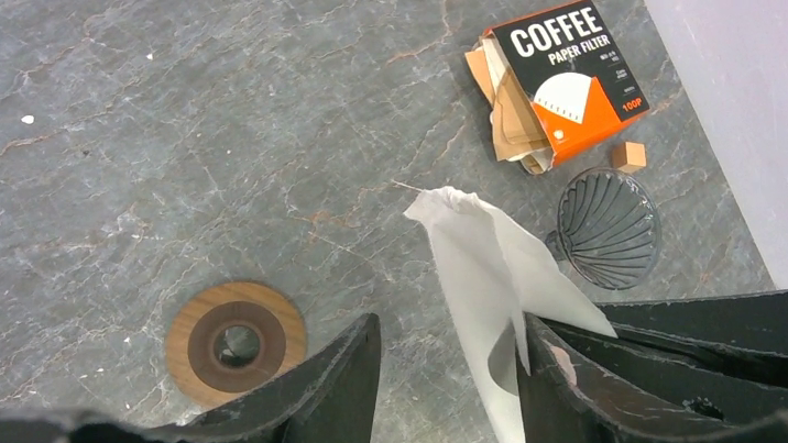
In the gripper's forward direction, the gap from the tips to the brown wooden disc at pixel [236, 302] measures 132 millimetres.
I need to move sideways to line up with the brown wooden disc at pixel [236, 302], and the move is 164 millimetres left.
